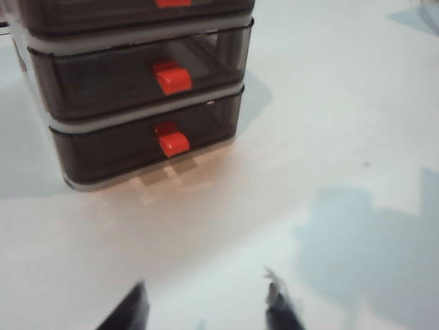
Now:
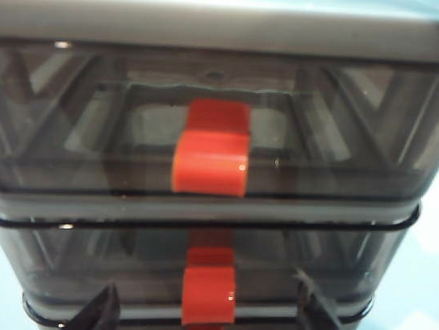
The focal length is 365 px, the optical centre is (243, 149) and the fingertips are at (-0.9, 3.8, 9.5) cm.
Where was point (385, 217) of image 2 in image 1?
[241, 23]
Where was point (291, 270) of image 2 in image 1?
[200, 76]
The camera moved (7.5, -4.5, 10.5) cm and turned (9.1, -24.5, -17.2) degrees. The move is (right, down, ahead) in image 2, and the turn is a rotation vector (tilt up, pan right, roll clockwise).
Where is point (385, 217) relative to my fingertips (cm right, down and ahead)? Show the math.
Match in image 1: (241, 23)
Lens distortion: small
Without the rotation = (241, 23) rotated by (-9.1, 24.5, 17.2) degrees = (434, 105)
Disparity in y = 105 - 217 = -112 px
Pixels from centre = 105 - 149 = -44 px
Depth = (focal length * move down - pixels from centre * move ahead) / disparity = (365 * (-4.5) - (-44) * 10.5) / (-112) = (-1642.5 - (-462)) / (-112) = -1180.5 / (-112) = 10.5 cm
Right of the camera = (x - centre x) * depth / focal length = (385 - 243) * 10.5 / 365 = 4.1 cm
Down from the camera = (y - centre y) * depth / focal length = (217 - 149) * 10.5 / 365 = 2.0 cm
Offset = (right, down, depth) - fingertips = (4.1, 2.0, 10.5) - (-0.9, 3.8, 9.5) = (5.0, -1.8, 1.0) cm
Would the fingertips close on that exact spot? no
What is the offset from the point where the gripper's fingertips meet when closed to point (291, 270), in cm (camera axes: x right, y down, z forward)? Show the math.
Match in image 1: (200, 76)
Lens distortion: small
Without the rotation = (200, 76) rotated by (-9.1, 24.5, 17.2) degrees = (373, 147)
Disparity in y = 147 - 270 = -123 px
Pixels from centre = 147 - 149 = -2 px
Depth = (focal length * move down - pixels from centre * move ahead) / disparity = (365 * (-4.5) - (-2) * 10.5) / (-123) = (-1642.5 - (-21)) / (-123) = -1621.5 / (-123) = 13.2 cm
Right of the camera = (x - centre x) * depth / focal length = (291 - 243) * 13.2 / 365 = 1.7 cm
Down from the camera = (y - centre y) * depth / focal length = (270 - 149) * 13.2 / 365 = 4.4 cm
Offset = (right, down, depth) - fingertips = (1.7, 4.4, 13.2) - (-0.9, 3.8, 9.5) = (2.6, 0.6, 3.7) cm
Would the fingertips close on that exact spot? no
